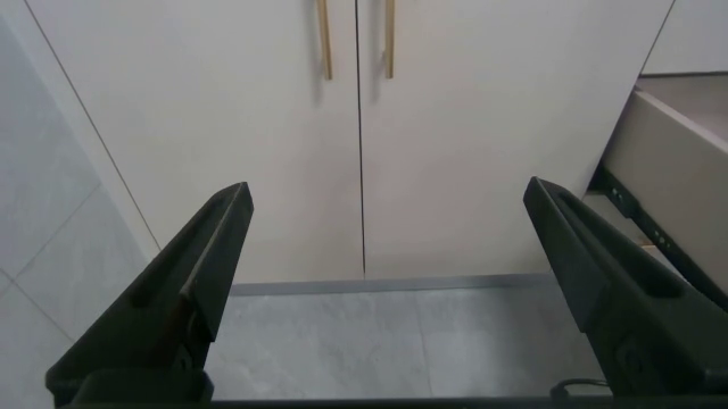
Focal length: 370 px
double cabinet doors (x, y) = (x=364, y=135)
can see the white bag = False
pixel (x=154, y=58) range from camera (millimetres) = 493
